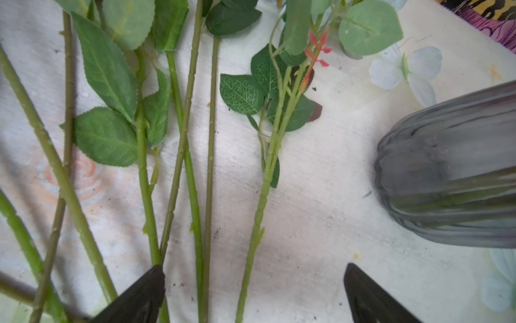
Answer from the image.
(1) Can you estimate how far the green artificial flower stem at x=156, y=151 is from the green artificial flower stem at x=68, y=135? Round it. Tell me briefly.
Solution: My estimate is 5 cm.
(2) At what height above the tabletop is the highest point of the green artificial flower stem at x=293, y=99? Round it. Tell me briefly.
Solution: It reaches 2 cm.
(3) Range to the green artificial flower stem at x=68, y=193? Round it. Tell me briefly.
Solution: The green artificial flower stem at x=68, y=193 sits about 11 cm away.
